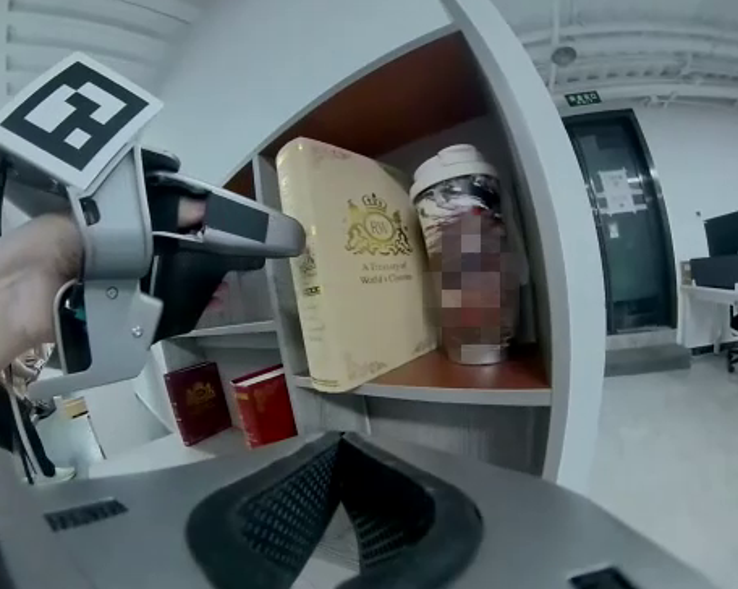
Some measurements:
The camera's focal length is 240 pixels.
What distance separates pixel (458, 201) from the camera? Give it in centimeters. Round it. 19
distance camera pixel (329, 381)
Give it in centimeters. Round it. 19
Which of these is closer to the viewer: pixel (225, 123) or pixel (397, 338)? pixel (397, 338)
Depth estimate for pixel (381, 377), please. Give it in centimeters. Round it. 21
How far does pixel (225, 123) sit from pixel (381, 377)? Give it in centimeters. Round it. 71
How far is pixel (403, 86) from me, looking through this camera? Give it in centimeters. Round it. 19
